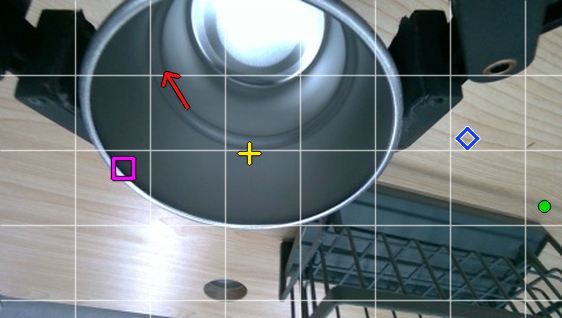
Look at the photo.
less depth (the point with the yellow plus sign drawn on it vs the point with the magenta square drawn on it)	the point with the magenta square drawn on it
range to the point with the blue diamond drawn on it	213 mm
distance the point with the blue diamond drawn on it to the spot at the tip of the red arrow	212 mm
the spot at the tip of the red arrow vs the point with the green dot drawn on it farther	the point with the green dot drawn on it
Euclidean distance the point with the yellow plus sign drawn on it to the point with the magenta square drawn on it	44 mm
